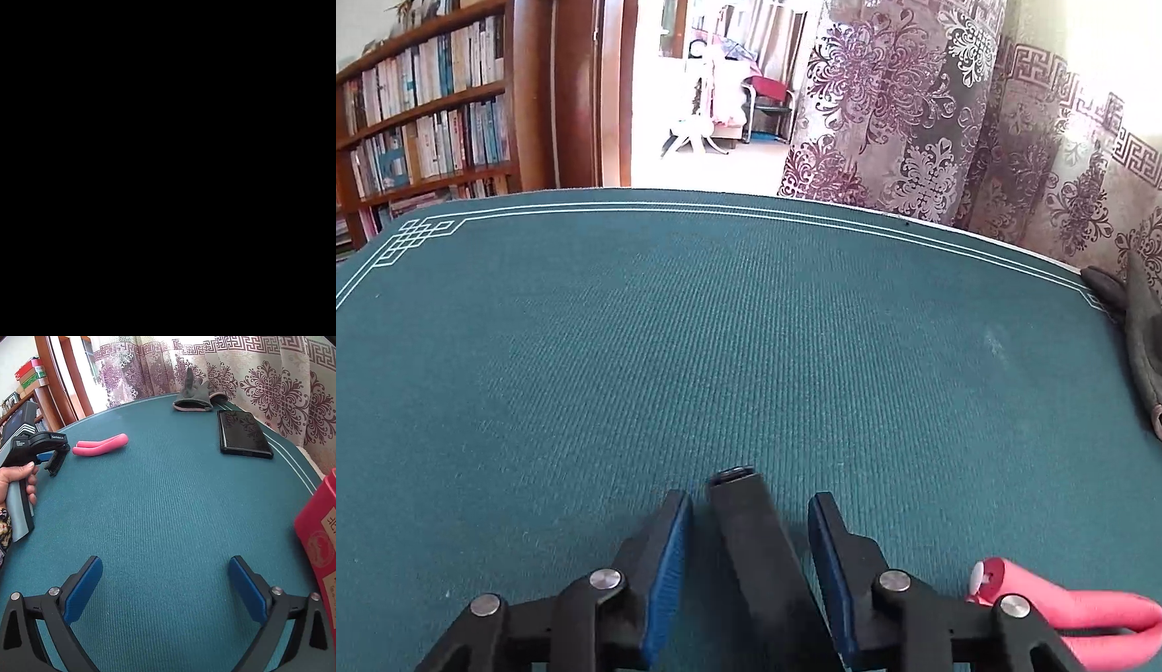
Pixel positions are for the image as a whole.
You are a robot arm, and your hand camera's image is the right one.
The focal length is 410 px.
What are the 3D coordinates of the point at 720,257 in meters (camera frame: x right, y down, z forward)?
(-0.017, -0.046, 0.238)

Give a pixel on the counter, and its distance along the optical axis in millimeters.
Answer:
(610, 363), 168 millimeters

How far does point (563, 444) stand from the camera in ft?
0.448

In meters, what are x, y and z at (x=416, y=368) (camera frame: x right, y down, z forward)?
(-0.166, 0.008, 0.154)

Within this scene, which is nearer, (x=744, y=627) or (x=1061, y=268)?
(x=744, y=627)

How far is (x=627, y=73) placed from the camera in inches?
70.17

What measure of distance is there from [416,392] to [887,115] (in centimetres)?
38.9

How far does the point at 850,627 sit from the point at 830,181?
1.305ft

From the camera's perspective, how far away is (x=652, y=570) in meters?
0.077

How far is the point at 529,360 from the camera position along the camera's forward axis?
165mm

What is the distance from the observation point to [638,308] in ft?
0.647

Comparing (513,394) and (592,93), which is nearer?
(513,394)

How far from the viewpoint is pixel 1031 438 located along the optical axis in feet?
0.531

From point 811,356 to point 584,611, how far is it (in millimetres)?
144

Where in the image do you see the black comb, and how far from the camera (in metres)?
[763,589], 0.094 metres

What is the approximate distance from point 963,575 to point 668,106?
3697mm

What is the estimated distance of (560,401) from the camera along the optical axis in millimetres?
150

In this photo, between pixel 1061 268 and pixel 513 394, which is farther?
pixel 1061 268

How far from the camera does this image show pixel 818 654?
75mm
